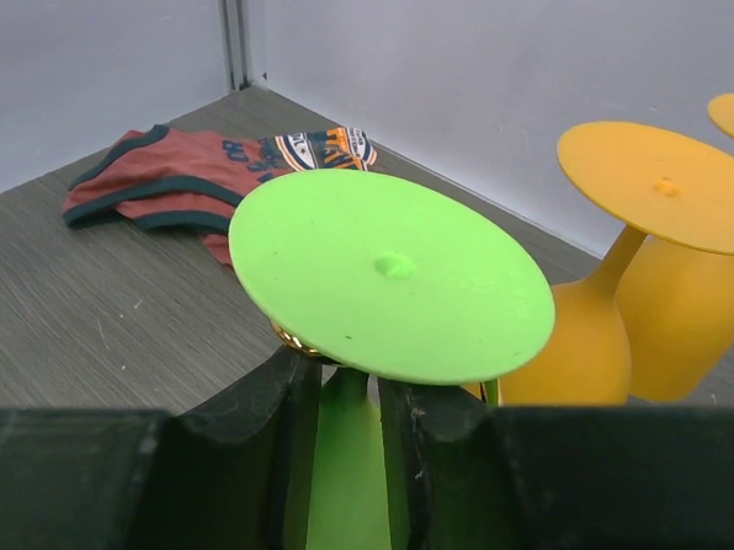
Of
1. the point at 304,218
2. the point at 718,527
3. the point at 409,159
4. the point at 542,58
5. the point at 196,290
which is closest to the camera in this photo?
the point at 718,527

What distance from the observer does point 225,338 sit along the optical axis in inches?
16.45

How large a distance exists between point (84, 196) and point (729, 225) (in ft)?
1.750

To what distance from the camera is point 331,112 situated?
70.0cm

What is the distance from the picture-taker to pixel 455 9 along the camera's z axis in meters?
0.514

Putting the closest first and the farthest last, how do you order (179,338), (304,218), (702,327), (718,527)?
(718,527)
(304,218)
(702,327)
(179,338)

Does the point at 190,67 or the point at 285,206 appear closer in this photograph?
the point at 285,206

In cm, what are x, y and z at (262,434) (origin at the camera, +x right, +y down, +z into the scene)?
(-1.4, 2.1, 6.4)

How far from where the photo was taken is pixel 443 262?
11.4 centimetres

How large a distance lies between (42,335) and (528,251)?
0.477 metres

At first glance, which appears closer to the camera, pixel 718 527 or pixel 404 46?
pixel 718 527

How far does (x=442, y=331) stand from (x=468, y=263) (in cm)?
2.3

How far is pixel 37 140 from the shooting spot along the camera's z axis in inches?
22.83

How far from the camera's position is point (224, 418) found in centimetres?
7.6

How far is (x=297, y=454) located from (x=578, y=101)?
501 mm

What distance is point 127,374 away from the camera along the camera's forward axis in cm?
38.5

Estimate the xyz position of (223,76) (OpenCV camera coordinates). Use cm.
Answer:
(-22.7, -31.3, 75.5)

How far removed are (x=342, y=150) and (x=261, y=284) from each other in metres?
0.528

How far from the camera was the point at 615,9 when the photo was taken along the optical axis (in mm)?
428

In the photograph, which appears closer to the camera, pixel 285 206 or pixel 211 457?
pixel 211 457

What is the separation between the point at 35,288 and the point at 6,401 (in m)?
0.117

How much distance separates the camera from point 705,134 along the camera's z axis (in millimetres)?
437

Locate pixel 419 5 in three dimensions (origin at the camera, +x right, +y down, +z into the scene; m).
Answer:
(0.058, -0.300, 0.535)
